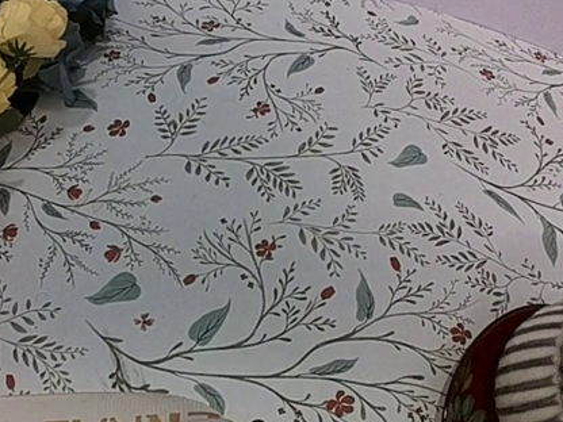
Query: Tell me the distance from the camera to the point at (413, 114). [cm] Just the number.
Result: 35.6
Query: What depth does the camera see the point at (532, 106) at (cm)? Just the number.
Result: 38.2
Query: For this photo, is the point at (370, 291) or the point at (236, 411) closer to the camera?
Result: point at (236, 411)
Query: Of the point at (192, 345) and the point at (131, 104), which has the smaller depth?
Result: point at (192, 345)
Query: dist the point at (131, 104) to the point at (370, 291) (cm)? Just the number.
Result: 22.0
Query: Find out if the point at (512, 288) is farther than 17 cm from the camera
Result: yes
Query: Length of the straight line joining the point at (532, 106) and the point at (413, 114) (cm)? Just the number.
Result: 13.4
